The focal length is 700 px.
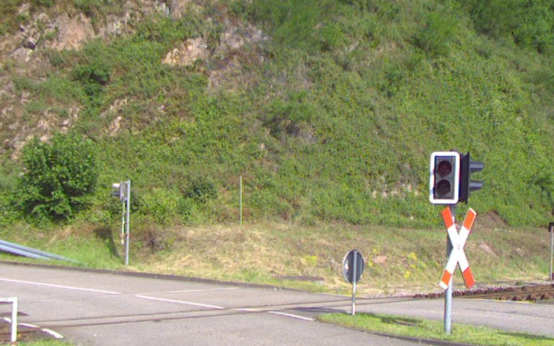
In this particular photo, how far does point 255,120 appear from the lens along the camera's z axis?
32.1m

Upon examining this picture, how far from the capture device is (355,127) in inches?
1344

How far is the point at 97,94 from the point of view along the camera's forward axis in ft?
110

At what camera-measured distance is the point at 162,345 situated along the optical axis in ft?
32.4

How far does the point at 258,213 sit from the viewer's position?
87.9 ft

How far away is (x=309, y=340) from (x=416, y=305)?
545cm

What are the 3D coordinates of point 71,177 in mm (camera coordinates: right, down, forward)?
(-7743, 155, 25922)

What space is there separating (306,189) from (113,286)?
12.3 m

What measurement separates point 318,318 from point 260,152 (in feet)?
60.1

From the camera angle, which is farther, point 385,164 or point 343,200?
point 385,164

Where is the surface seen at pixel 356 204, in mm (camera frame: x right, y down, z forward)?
(3358, 1328, 29759)

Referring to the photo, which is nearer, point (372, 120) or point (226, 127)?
point (226, 127)

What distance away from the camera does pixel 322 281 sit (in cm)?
2077

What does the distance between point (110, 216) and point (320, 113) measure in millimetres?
12467

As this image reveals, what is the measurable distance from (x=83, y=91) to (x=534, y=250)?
22146 millimetres

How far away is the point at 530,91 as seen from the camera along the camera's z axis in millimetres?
48226

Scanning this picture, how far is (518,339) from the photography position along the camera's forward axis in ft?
31.1

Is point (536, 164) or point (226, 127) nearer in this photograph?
point (226, 127)

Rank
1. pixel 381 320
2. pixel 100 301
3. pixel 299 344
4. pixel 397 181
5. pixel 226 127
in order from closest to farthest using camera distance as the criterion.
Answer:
1. pixel 299 344
2. pixel 381 320
3. pixel 100 301
4. pixel 226 127
5. pixel 397 181

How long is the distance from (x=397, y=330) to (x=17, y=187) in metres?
21.6

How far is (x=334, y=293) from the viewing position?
18.5 m

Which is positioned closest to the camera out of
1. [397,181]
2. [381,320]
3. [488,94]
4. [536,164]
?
[381,320]

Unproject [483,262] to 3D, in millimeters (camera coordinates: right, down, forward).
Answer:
(8506, 3559, 28886)
